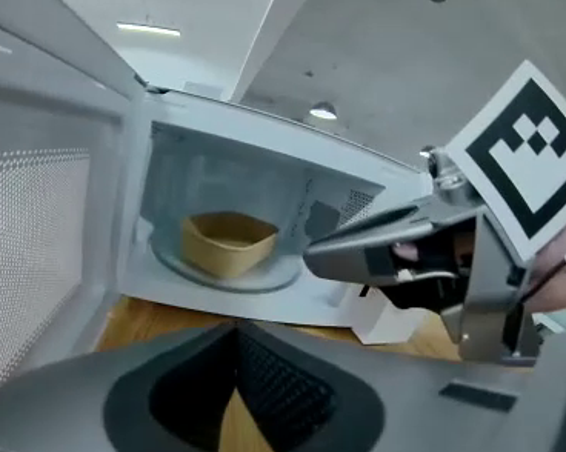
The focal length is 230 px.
Prompt: depth from camera for point x=242, y=42
Report lengths in feet. Round it. Answer in a sentence.
Response: Looking through the camera, point x=242, y=42 is about 13 feet away.

Prompt: depth from camera for point x=419, y=86
Report lengths in feet. Round it. Answer in a sentence.
Response: Looking through the camera, point x=419, y=86 is about 14 feet away.

Prompt: depth from camera for point x=276, y=91
Report lengths in feet. Round it. Answer in a sentence.
Response: Looking through the camera, point x=276, y=91 is about 20 feet away.

